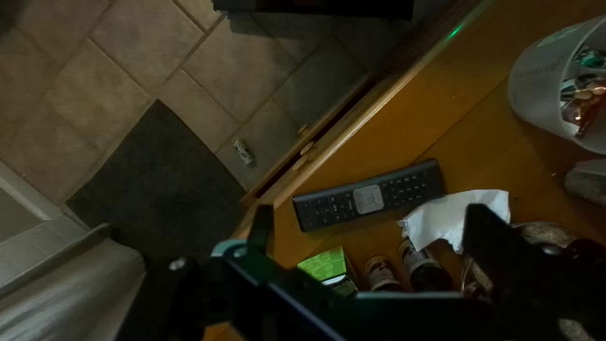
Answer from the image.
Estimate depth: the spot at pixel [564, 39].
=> approx. 325 millimetres
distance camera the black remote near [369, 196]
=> approx. 451 millimetres
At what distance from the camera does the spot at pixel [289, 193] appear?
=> approx. 476 millimetres
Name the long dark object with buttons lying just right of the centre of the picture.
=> A remote control
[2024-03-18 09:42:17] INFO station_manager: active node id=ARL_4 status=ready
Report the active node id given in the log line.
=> The active node id is ARL_4.
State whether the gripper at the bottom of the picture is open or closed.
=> Open
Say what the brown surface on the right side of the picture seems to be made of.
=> It seems to be made of wood.
